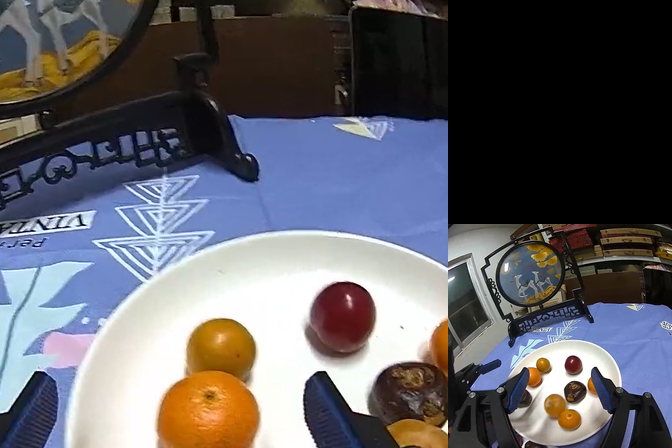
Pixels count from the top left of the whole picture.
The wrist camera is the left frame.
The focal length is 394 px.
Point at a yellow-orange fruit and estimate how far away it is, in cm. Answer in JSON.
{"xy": [222, 347], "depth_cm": 19.0}
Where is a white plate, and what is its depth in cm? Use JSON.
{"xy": [410, 266], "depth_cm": 23.3}
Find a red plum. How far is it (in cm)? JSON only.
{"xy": [342, 317], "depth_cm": 20.0}
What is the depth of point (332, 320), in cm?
20.3
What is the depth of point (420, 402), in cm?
15.7
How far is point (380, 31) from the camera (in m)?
0.81
